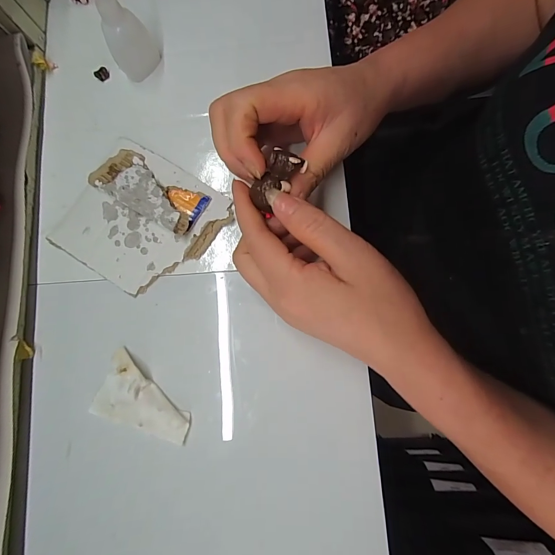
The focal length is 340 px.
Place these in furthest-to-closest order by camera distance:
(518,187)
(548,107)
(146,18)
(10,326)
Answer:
(146,18) → (10,326) → (518,187) → (548,107)

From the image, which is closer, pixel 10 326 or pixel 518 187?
pixel 518 187

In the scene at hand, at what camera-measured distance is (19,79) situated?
258 mm

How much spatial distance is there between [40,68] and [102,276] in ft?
0.63

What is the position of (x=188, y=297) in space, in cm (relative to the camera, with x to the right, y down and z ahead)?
(-6.9, 1.4, 25.8)

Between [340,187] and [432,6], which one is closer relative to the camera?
[340,187]

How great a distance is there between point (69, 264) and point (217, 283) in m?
0.12

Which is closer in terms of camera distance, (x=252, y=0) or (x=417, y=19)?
(x=252, y=0)

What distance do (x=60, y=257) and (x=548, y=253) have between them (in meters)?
0.33

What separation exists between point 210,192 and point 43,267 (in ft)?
0.48

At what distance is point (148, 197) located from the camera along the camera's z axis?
0.836 feet

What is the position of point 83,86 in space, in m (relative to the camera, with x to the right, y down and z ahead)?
(-0.172, -0.169, 0.276)

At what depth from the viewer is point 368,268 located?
182 mm

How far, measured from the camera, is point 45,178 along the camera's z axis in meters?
0.27

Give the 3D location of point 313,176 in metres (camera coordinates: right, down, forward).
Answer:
(0.022, -0.064, 0.208)

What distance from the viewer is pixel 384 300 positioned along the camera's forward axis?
0.594 ft

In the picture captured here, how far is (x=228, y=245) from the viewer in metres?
0.26

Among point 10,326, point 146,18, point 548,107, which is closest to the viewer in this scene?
point 548,107

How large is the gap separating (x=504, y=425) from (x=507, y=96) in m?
0.19

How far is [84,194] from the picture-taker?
0.869 ft

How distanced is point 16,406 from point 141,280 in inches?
4.93

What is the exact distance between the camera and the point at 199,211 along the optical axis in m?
0.26

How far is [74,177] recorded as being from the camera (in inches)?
10.52
